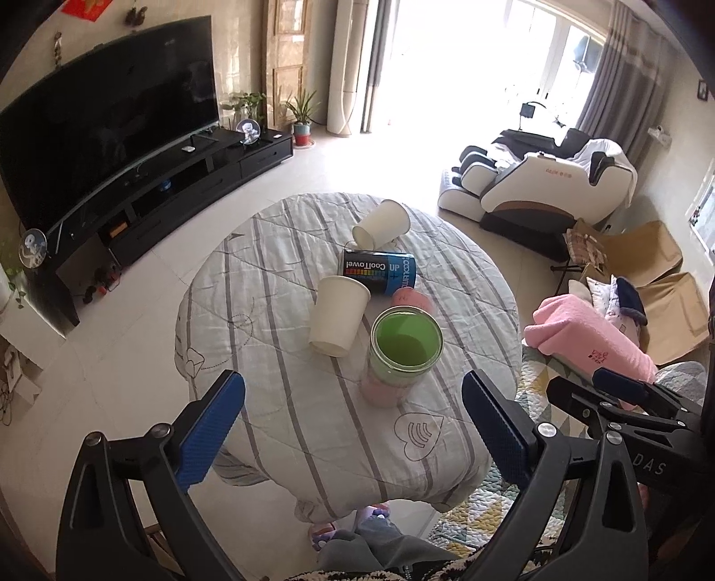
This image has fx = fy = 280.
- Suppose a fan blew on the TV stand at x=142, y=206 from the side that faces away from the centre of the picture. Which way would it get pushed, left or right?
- right
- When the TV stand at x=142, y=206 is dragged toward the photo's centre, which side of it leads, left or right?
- right
